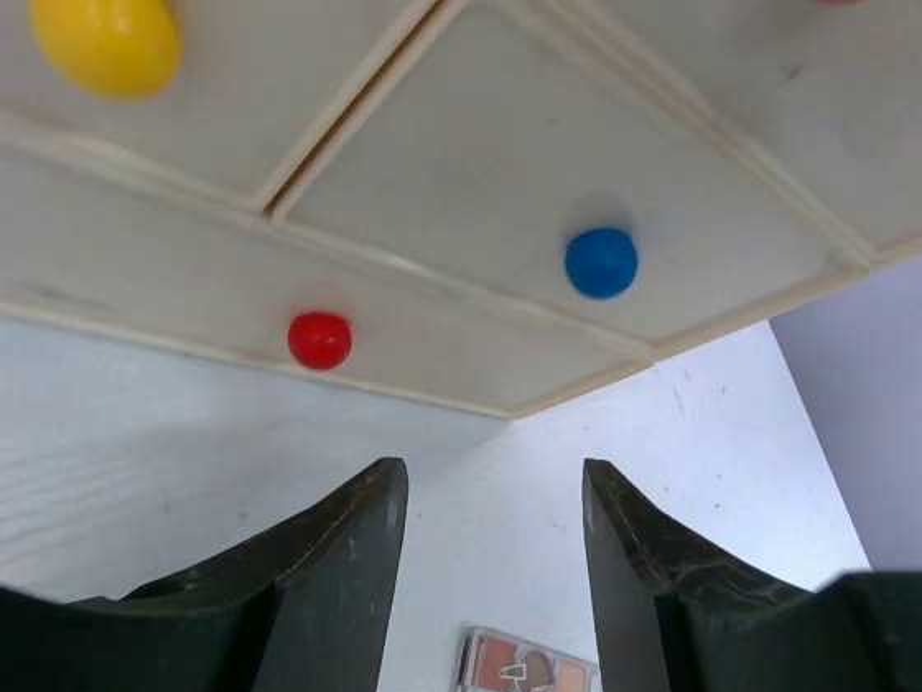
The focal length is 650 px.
Query: Does the width of the small red knob at (320,336) exceed 4 cm? Reply YES or NO.
Result: NO.
Query: Which would the camera see as farther away: the small red knob at (320,336) or the blue knob at (601,254)?
Result: small red knob
Query: Can you estimate how wide the blue knob at (601,254) actually is? Give it in centimeters.
Result: 1.8
Query: Guess how far the yellow knob at (116,48) is from the lens. Give it in centimeters.
Result: 9.4
